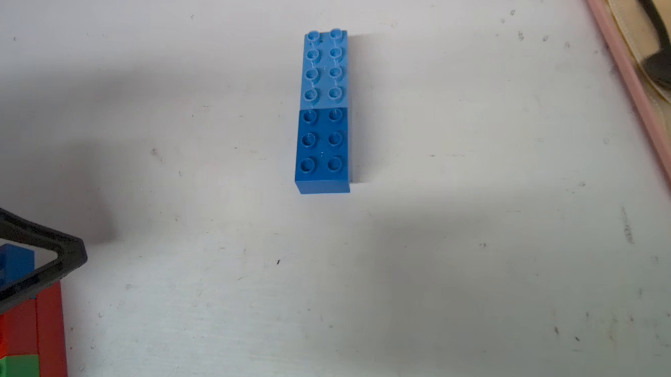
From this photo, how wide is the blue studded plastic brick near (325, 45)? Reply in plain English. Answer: About 1 inch across.
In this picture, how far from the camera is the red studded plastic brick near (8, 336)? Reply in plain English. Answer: Approximately 7 inches.
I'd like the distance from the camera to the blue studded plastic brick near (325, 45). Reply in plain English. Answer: About 9 inches from the camera.
